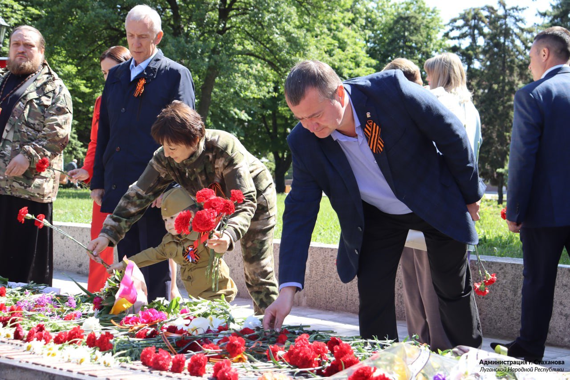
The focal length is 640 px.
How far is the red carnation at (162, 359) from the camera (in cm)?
240.0
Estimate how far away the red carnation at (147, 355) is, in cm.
247.9
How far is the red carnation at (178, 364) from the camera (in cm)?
235.7
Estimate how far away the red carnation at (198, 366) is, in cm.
230.3
